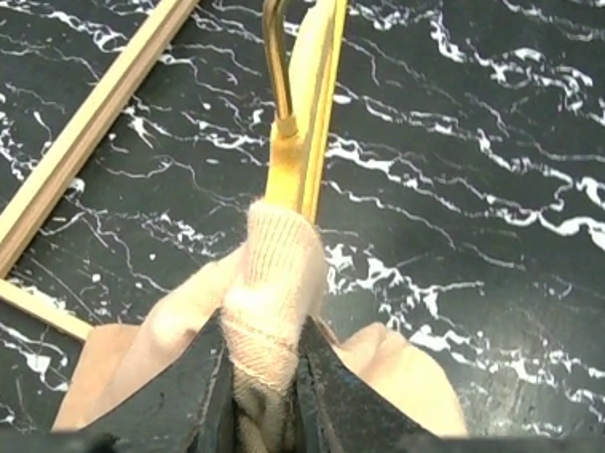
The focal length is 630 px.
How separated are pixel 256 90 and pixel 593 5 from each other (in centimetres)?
36.0

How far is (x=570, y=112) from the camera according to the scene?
0.599 metres

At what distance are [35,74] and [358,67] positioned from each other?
30.8 centimetres

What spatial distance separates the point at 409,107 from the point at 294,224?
50.3 cm

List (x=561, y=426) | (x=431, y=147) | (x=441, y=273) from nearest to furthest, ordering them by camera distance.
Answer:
1. (x=561, y=426)
2. (x=441, y=273)
3. (x=431, y=147)

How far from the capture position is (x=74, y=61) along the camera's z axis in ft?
1.961

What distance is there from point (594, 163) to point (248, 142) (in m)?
0.313

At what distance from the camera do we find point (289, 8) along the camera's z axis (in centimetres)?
63.4

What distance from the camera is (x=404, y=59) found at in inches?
24.25

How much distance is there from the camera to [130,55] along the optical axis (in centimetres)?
55.1

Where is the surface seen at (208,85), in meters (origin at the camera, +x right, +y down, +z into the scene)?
(-0.089, -0.133, 0.592)

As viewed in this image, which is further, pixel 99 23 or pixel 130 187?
pixel 99 23

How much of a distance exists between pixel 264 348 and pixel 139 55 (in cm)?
50.6

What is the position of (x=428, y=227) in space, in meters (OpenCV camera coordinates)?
(0.107, 0.001, 0.541)

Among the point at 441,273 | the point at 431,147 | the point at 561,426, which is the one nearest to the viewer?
the point at 561,426

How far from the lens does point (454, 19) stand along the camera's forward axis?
640mm

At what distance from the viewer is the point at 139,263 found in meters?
0.513

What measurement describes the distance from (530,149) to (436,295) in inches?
6.79

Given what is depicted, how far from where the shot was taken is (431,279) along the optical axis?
52.1cm

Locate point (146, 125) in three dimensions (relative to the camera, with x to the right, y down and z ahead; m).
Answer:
(-0.143, -0.093, 0.571)

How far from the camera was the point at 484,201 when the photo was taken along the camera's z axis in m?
0.554

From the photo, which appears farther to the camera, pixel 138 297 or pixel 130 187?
pixel 130 187

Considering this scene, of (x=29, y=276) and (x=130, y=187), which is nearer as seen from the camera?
(x=29, y=276)
